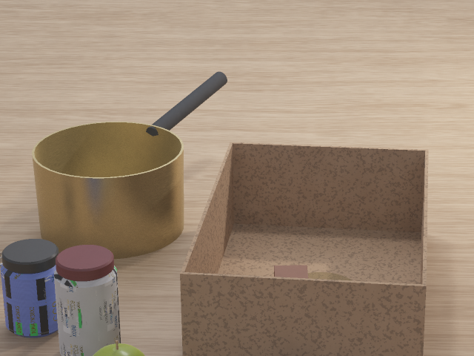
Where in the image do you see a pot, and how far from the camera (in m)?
(115, 202), 1.697 m

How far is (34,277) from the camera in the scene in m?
1.51

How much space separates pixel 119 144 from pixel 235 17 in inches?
35.87

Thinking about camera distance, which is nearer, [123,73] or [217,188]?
[217,188]

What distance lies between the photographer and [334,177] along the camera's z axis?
177.0cm

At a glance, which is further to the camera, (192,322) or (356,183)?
(356,183)

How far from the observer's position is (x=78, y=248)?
1.48 metres

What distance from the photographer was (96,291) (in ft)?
4.75

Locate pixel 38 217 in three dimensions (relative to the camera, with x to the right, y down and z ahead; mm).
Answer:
(-266, 53, 1801)

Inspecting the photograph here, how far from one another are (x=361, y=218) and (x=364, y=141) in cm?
32.8

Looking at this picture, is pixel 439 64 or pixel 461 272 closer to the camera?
pixel 461 272

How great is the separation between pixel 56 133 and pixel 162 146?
14.5cm

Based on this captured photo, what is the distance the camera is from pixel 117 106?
2.25m

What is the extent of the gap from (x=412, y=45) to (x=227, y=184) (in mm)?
914

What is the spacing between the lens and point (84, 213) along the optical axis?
1705 mm

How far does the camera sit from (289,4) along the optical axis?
9.205ft

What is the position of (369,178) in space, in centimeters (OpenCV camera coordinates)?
(17.5, 0.0, 176.3)

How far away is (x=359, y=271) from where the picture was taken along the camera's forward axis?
5.523ft
